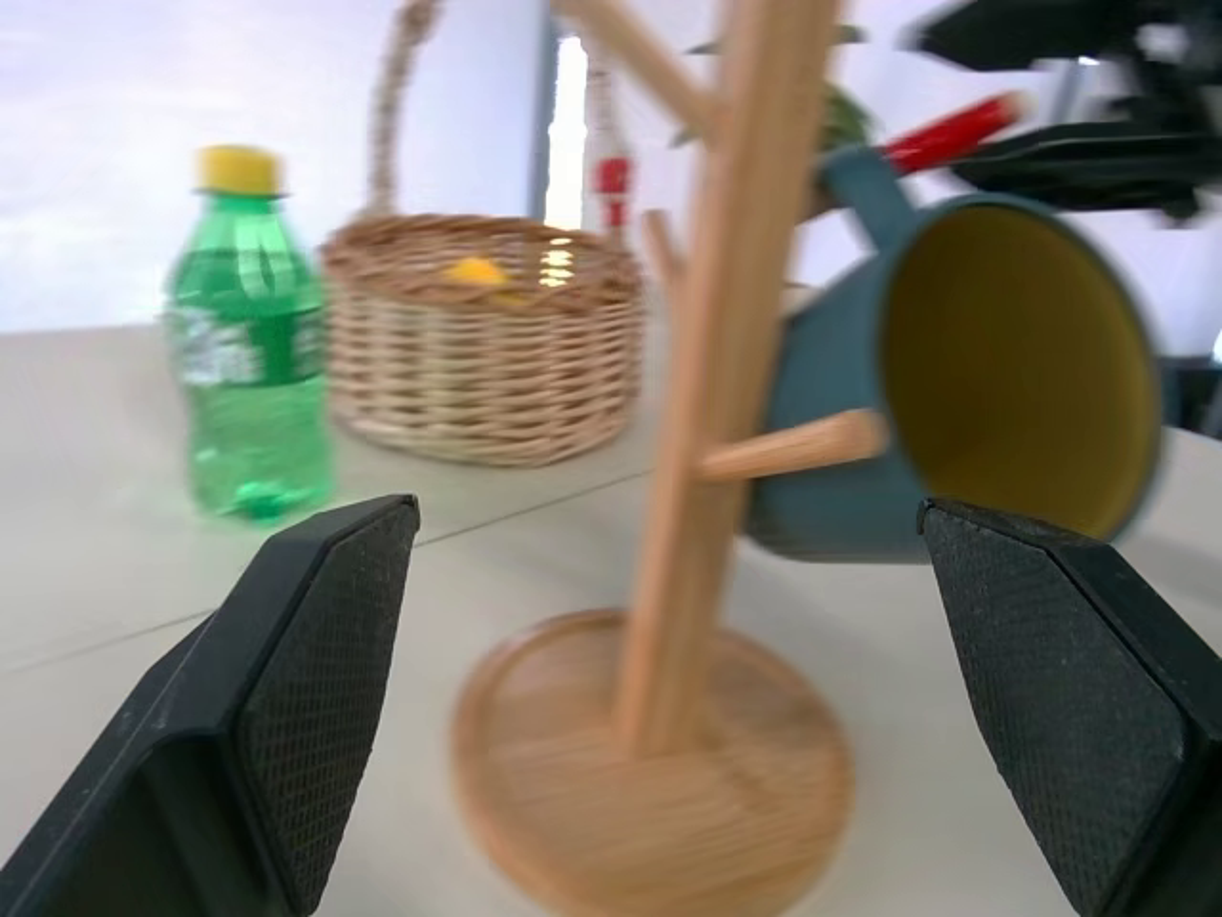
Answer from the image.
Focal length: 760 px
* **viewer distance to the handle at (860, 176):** 16.9 cm
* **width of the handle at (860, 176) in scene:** 1.4 cm
